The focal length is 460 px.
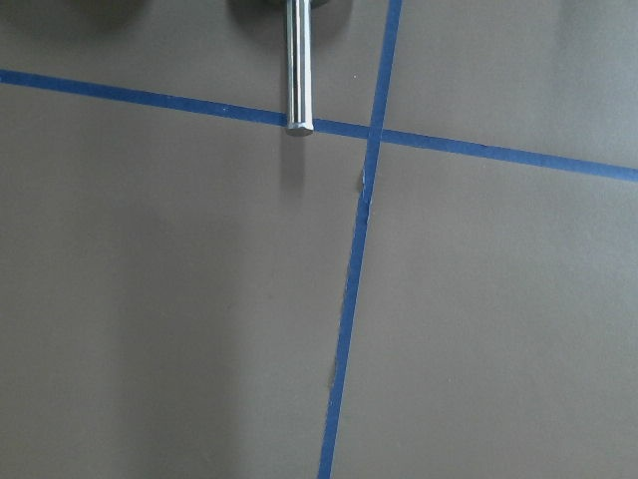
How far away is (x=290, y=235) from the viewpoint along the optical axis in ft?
1.184

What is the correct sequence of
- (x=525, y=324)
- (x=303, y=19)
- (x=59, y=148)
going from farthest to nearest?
(x=525, y=324) > (x=59, y=148) > (x=303, y=19)

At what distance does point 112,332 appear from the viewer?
35.5 cm

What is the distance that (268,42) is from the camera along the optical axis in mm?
355

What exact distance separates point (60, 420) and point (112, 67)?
0.273 m

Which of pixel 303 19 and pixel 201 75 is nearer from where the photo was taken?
pixel 303 19

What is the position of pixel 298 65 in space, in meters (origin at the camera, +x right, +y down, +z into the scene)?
(-0.014, -0.114, 0.304)

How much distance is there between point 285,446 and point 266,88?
28.1cm

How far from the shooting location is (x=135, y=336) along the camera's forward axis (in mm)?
356

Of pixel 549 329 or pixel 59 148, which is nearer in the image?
pixel 59 148

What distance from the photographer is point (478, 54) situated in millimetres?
366

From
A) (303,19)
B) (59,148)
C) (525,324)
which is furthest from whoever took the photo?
(525,324)

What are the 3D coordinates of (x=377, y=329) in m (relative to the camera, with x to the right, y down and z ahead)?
(0.045, 0.073, 0.367)

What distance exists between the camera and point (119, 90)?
1.147 feet

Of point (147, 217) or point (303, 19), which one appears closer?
point (303, 19)

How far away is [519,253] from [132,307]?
310 millimetres

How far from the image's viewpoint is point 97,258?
0.352 m

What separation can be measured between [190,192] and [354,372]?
7.53 inches

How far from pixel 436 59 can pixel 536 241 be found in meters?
0.167

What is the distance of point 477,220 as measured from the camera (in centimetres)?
37.0

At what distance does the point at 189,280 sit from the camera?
0.357 m

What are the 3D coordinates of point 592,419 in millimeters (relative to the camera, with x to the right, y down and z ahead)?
(226, 151, 381)

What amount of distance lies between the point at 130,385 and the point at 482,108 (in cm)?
35.2
